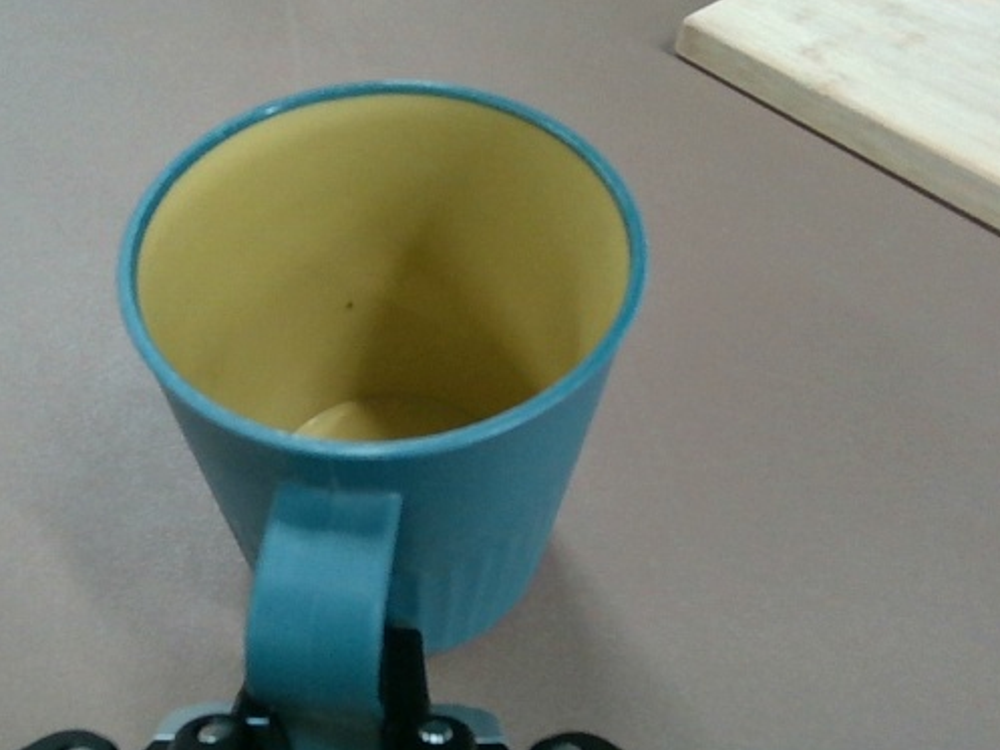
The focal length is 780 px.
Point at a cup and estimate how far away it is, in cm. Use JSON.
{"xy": [381, 280], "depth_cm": 17.9}
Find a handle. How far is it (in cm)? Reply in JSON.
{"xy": [318, 598], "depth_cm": 10.3}
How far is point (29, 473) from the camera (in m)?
0.211
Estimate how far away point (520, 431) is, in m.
0.105
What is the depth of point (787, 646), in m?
0.189
